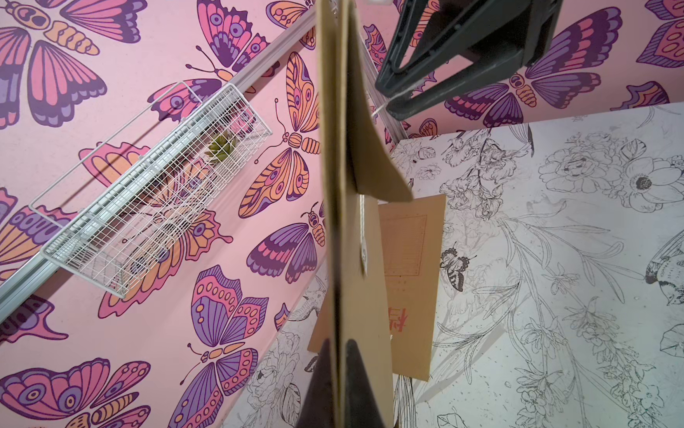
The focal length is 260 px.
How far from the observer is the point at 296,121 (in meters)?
0.612

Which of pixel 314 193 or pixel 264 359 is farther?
pixel 314 193

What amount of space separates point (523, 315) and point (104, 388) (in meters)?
0.636

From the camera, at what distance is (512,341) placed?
34.8 cm

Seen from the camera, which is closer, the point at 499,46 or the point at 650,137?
the point at 499,46

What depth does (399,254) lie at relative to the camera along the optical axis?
538 millimetres

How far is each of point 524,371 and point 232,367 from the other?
51.2cm

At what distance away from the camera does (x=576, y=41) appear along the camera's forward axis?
1.507ft

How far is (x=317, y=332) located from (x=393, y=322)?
6.31 inches

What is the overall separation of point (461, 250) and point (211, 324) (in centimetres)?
48.9

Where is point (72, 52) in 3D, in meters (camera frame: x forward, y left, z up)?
(0.367, 0.387, 0.218)

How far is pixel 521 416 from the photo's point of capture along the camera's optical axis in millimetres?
301

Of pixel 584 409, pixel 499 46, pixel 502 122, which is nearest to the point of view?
pixel 499 46

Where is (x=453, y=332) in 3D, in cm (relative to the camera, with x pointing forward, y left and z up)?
(39.3, -16.4, -16.4)

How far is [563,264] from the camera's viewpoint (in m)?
0.369

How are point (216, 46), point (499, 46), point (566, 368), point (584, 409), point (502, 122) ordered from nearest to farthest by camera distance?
point (499, 46) < point (584, 409) < point (566, 368) < point (216, 46) < point (502, 122)

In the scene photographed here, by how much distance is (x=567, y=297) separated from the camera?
34.5 cm

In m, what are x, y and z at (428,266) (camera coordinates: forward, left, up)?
(0.484, -0.157, -0.090)

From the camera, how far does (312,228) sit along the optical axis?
659mm

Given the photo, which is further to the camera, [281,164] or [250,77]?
[281,164]

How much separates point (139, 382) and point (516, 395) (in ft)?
1.858

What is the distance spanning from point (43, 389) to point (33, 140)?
0.328 m

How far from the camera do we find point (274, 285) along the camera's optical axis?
59.8cm
